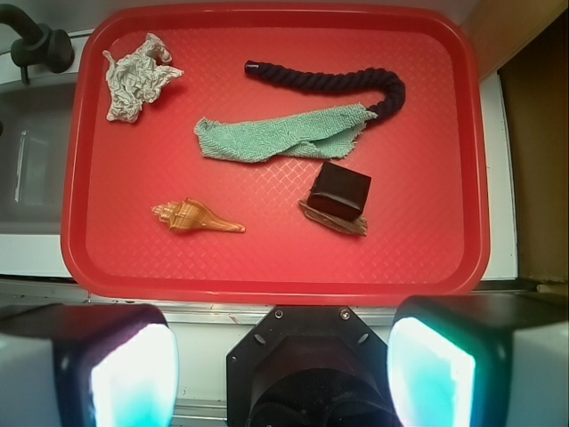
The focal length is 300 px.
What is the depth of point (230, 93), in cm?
30.0
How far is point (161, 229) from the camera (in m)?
0.291
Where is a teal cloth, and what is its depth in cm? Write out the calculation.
Location: (280, 138)
Edge pixels: (200, 145), (362, 129)
Apparent size = √((362 − 200)² + (145 − 129)²) = 163 px
True size ≈ 15.7 cm
Distance from the camera = focal length × true size ÷ apparent size = 300 × 15.7 ÷ 163 = 28.9 cm
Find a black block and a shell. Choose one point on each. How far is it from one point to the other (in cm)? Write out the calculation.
Black block: pixel (339, 191), depth ≈ 25.7 cm
Shell: pixel (192, 216), depth ≈ 27.2 cm
Difference in the image plane ≈ 13.4 cm
Depth difference = 27.2 − 25.7 = 1.5 cm
Straight-line distance = √(difference in the image plane² + depth difference²) = √(13.4² + 1.5²) = 13.5 cm
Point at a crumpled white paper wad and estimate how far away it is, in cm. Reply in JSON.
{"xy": [134, 75], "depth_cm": 28.0}
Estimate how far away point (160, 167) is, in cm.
29.6
